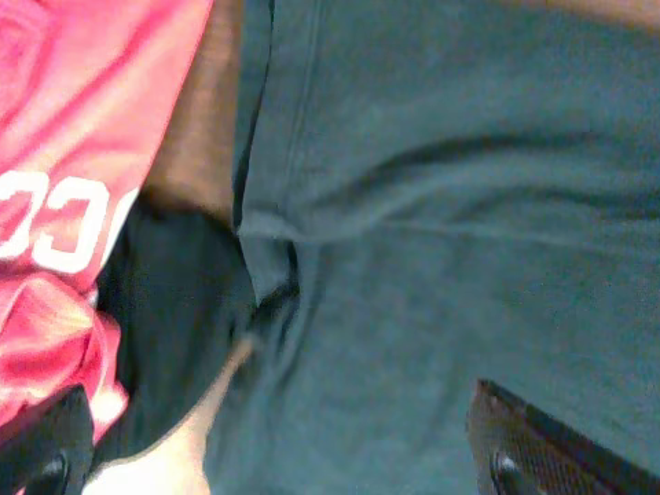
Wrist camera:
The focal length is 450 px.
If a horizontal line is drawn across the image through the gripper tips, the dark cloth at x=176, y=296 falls above it.
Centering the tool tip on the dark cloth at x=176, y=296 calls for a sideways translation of 6.3 cm to the left.
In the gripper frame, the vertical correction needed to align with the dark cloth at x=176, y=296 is 7.1 cm down.
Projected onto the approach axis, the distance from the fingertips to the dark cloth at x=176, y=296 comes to 15.7 cm.
